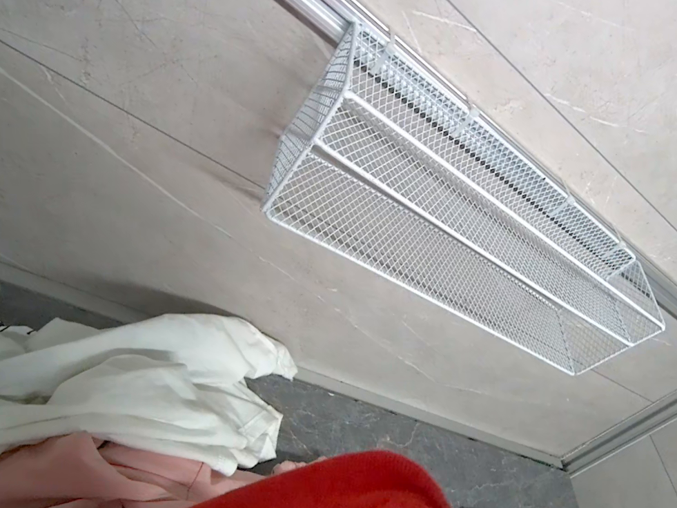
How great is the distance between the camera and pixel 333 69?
0.377 m

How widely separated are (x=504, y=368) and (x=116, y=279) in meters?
0.555

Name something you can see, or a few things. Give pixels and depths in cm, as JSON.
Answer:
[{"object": "white cloth", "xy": [0, 387], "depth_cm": 43.0}]

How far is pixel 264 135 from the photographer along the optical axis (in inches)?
19.22

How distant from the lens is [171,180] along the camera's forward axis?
0.527 metres

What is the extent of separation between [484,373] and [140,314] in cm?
50.1

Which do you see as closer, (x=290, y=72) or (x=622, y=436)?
(x=290, y=72)

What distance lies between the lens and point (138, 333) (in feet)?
1.664

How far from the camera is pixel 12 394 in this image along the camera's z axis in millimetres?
432

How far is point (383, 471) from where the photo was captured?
0.309 ft

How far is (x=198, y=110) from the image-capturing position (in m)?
0.477

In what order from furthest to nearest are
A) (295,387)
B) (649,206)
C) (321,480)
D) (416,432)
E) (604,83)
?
(416,432), (295,387), (649,206), (604,83), (321,480)

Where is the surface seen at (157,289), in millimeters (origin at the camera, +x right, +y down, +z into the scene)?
(-209, 42, 624)

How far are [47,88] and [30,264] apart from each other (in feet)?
0.691

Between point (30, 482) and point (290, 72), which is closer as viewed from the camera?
point (30, 482)

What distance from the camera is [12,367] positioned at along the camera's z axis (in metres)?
0.434

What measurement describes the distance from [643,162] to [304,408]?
0.526 meters

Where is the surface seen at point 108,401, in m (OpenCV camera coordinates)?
(-0.182, 0.115, 0.431)
